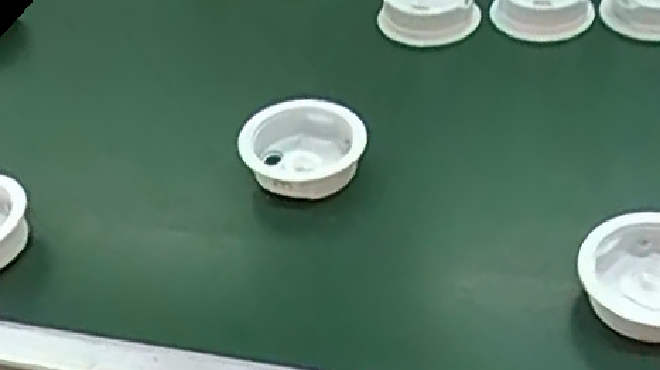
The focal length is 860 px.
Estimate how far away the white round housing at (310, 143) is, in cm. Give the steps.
Endpoints: (237, 145), (367, 145)
Physical size: about 7.8 cm
Apparent size = 367 - 237 = 130 px
Depth = focal length * physical size / apparent size = 860 * 7.8 / 130 = 51.6 cm
